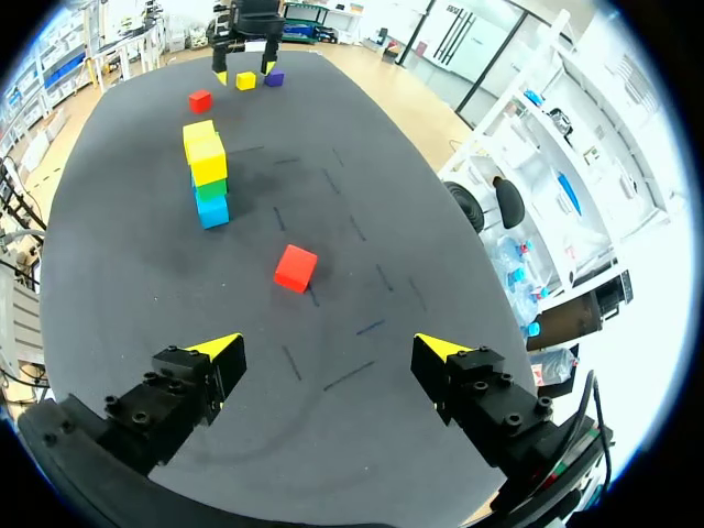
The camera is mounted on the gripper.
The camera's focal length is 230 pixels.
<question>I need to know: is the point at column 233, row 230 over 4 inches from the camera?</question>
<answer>yes</answer>
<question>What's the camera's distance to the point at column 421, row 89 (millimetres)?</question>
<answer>2452 millimetres</answer>
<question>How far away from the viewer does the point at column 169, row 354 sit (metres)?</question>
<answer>0.061 metres</answer>
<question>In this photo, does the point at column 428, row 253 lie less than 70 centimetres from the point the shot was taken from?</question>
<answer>yes</answer>
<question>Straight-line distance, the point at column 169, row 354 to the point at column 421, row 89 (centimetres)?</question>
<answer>356.8 centimetres</answer>
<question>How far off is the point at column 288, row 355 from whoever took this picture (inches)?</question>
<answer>7.7 inches</answer>
